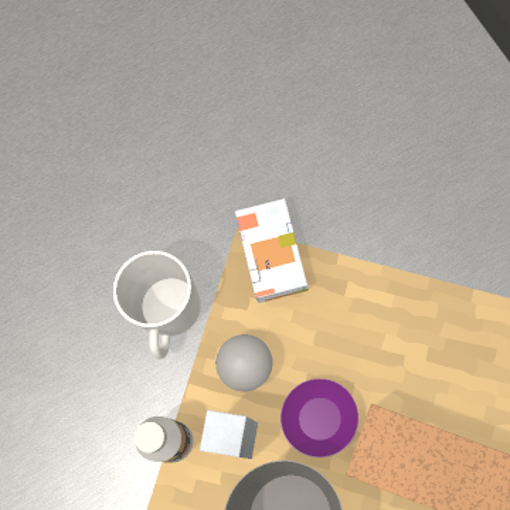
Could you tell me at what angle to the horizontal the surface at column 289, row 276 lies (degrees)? 0°
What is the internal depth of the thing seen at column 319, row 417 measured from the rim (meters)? 0.02 m
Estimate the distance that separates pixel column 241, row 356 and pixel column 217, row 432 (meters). 0.09 m
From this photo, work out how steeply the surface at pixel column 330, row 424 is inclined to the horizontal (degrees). 1°
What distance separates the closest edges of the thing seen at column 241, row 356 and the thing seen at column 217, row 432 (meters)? 0.03 m
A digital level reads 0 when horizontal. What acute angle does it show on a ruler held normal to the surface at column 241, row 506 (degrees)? 10°
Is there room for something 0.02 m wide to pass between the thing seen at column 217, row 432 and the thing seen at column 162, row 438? yes
